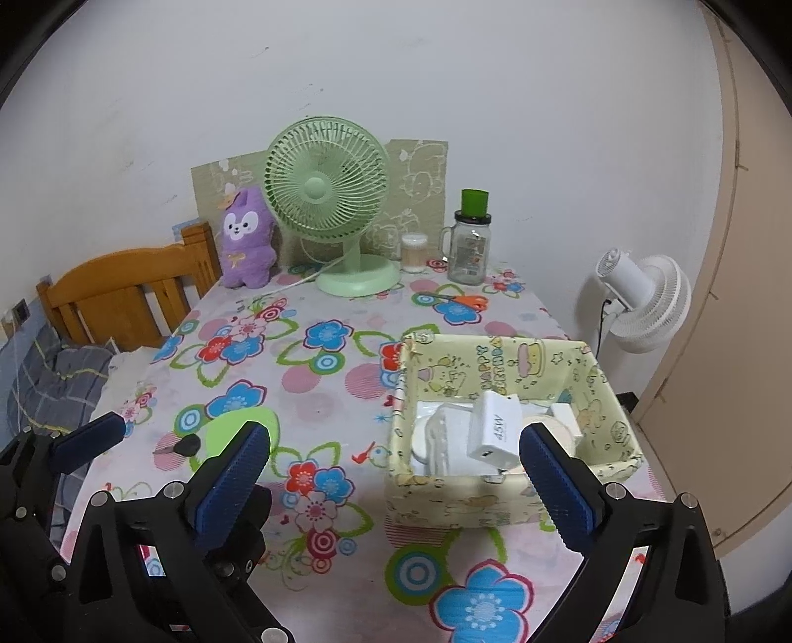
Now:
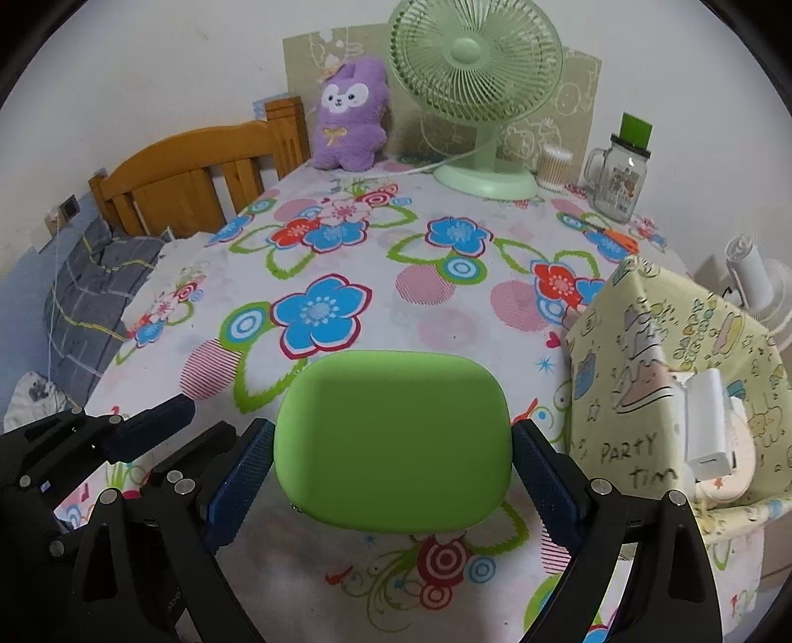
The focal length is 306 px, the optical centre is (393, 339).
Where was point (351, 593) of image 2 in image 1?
[271, 568]
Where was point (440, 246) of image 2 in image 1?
[313, 347]
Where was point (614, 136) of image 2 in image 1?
[457, 214]
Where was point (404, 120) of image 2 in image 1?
[291, 235]
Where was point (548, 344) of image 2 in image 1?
[386, 404]
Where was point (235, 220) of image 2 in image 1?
[170, 339]
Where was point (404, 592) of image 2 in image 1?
[301, 564]
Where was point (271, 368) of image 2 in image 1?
[211, 446]
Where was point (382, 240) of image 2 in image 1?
[273, 349]
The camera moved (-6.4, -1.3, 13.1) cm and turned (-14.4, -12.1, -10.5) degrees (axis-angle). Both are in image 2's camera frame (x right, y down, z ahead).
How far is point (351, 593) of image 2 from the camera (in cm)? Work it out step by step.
Same point in image 1: (271, 568)
Lens distortion: too large to triangulate
Depth ≈ 11.9 cm
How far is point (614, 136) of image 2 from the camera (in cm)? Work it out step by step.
Same point in image 1: (457, 214)
Lens distortion: too large to triangulate
Depth ≈ 29.4 cm
